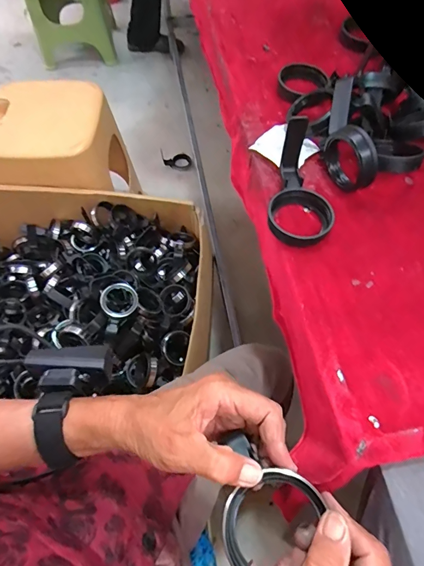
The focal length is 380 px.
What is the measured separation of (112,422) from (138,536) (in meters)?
0.133

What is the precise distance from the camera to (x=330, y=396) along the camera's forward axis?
34.2 centimetres

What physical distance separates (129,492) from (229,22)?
71.0 centimetres

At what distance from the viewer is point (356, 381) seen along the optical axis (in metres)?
0.349

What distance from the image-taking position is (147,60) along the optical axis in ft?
5.839

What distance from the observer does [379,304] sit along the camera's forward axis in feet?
1.273

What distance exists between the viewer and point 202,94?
5.963ft

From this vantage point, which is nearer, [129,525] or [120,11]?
[129,525]

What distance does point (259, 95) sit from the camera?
0.551 m

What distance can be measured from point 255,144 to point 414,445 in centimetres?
37.6

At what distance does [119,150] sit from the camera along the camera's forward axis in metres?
1.111

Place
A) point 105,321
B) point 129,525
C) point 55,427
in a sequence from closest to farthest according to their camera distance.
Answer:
1. point 55,427
2. point 129,525
3. point 105,321

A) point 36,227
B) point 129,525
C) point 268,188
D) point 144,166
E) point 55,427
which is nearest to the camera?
point 55,427

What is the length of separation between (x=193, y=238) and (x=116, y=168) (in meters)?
0.406

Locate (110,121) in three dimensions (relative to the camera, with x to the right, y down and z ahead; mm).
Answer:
(-270, -429, 1003)

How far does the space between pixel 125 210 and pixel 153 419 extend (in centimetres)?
75.2

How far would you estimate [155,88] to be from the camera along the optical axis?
5.722 feet

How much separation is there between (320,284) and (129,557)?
0.305 metres

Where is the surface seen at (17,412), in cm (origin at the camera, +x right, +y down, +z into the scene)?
(-15.5, 10.3, 30.0)

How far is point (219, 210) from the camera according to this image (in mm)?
1383

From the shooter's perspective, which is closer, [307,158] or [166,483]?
[166,483]

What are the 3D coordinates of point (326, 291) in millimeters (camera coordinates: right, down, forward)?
(119, 9, 393)
